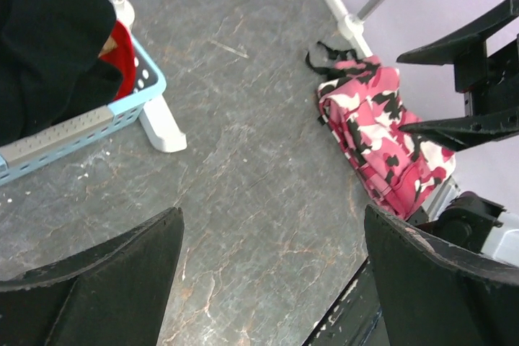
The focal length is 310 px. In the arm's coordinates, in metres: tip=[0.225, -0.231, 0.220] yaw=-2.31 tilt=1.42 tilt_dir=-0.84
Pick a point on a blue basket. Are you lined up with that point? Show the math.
Blue basket: pixel (5, 163)
Spot straight below the gripper: (157, 280)
Gap right in the image: about -0.129 m
Gap up in the image: about 0.048 m
Image right, in the arm's axes = (cos(yaw), sin(yaw)) = (cos(-2.31), sin(-2.31)) = (-0.674, -0.739)
Image up, in the arm's axes = (-sin(yaw), cos(yaw)) = (0.739, -0.674)
Move = gap right * image right + gap up * image up = -0.129 * (-0.674, -0.739) + 0.048 * (0.739, -0.674) = (0.122, 0.063) m
New position = tip + move = (0.225, -0.231) + (0.122, 0.063) = (0.347, -0.168) m
Distance to move = sqrt(0.122^2 + 0.063^2) = 0.137 m
Lined up (within 0.02 m)? 0.137 >= 0.02, so no
